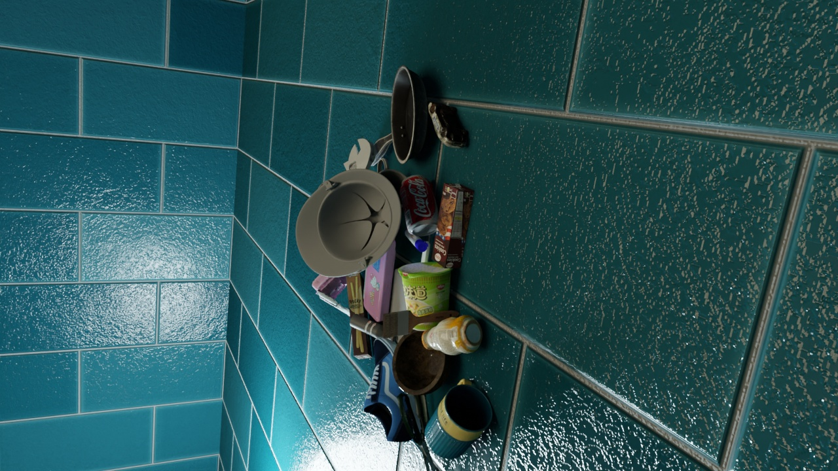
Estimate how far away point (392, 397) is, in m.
1.184
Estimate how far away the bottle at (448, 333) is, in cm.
100.9
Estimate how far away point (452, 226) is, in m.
1.040
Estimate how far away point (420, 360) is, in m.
1.066
